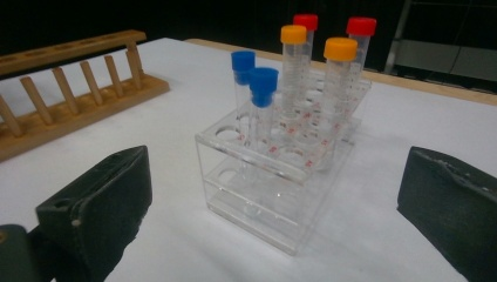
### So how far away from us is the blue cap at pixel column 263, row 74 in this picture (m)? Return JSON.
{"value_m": 0.137}

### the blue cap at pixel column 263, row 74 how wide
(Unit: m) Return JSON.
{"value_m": 0.014}

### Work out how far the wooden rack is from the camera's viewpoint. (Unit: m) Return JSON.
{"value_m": 0.293}

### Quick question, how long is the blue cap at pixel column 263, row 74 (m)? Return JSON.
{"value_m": 0.022}

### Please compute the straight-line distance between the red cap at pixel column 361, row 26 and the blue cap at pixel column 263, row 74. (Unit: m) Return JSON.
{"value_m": 0.114}

